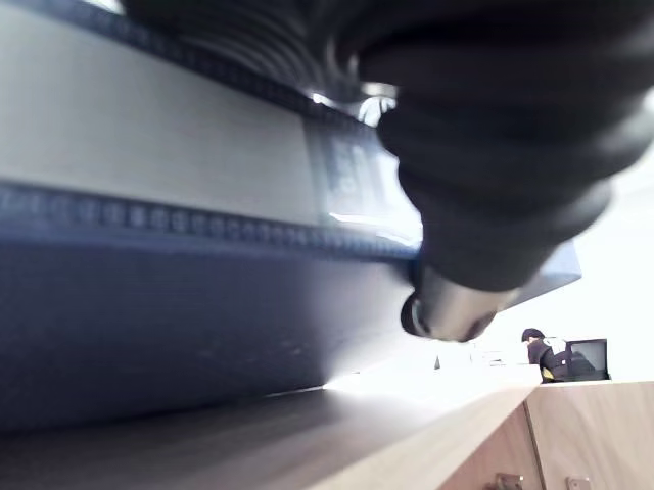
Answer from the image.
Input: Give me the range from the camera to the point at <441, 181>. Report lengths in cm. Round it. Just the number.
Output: 6
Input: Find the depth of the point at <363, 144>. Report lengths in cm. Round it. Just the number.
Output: 8
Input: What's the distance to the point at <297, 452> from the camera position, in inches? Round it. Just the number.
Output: 4
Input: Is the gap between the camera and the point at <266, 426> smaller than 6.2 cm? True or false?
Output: false
